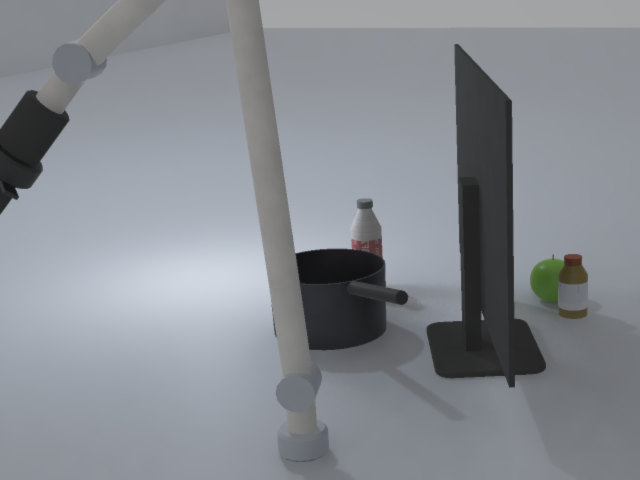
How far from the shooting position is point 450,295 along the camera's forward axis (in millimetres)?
2031

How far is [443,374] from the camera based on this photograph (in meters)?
1.67

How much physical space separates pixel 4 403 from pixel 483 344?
754 millimetres

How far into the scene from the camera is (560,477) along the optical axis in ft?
4.47

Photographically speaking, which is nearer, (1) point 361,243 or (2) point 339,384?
(2) point 339,384

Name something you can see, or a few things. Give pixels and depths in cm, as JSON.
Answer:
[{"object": "monitor", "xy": [484, 240], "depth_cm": 164.5}, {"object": "bottle", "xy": [573, 288], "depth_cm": 186.4}]

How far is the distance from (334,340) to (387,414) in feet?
0.87

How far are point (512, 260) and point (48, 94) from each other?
62.7 centimetres

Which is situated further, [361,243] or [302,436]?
[361,243]

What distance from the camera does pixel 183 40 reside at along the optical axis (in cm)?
679.6

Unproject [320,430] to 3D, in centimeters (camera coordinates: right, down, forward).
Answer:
(0.1, 25.1, 145.0)

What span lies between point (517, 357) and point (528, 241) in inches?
25.92

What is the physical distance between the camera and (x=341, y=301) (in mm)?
1787

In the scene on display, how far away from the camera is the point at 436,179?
9.559 feet

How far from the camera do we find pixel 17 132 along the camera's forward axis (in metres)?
1.40

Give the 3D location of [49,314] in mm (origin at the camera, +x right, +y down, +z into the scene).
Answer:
(-507, 140, 2063)

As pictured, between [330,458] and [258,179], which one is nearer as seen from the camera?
[258,179]

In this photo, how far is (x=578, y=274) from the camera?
1861 millimetres
